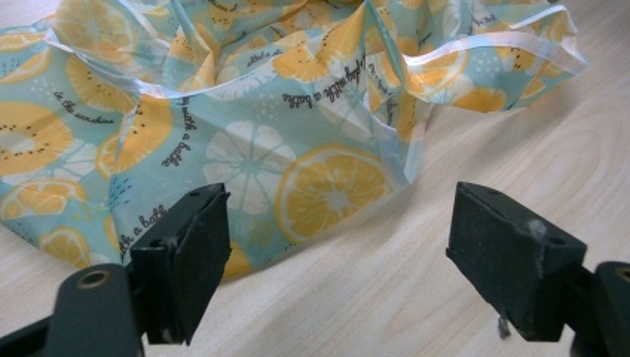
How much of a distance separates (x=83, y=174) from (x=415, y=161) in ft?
0.563

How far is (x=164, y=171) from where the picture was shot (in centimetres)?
13.8

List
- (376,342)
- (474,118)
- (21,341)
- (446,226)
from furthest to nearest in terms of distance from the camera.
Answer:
(474,118) > (446,226) > (376,342) > (21,341)

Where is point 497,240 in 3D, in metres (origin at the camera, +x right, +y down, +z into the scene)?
(0.044, 0.015, 0.077)

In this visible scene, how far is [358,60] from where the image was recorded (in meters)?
0.121

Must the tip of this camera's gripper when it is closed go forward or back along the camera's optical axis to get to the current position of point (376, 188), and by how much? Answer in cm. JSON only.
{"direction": "forward", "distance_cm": 2.4}

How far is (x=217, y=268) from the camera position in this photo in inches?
3.52

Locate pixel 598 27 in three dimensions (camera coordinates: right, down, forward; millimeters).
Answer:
(218, -115, 245)

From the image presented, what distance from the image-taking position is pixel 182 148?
0.140 meters

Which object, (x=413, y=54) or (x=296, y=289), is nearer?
(x=296, y=289)

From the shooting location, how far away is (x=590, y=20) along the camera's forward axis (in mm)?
251

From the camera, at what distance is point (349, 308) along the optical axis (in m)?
0.130

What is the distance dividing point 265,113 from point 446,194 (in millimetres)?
98

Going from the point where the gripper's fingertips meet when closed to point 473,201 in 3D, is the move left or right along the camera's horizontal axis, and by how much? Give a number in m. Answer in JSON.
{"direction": "right", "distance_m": 0.032}

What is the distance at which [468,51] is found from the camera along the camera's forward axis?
16.1 centimetres

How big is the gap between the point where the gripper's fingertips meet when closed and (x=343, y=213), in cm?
2.9

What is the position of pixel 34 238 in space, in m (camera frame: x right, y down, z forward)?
(-0.125, 0.027, 0.143)

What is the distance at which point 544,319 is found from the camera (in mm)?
66

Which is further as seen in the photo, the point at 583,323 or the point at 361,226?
the point at 361,226

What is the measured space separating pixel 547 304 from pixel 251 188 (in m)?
0.105

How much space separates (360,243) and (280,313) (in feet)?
0.151

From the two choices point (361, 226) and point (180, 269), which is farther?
point (361, 226)

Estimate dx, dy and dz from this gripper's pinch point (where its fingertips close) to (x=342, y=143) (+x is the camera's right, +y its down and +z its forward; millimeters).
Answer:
(1, -20, 14)

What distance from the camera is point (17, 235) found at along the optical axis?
0.506 ft

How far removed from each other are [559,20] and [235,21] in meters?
0.220

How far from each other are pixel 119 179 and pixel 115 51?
125 mm

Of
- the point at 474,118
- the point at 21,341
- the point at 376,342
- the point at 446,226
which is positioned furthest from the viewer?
the point at 474,118
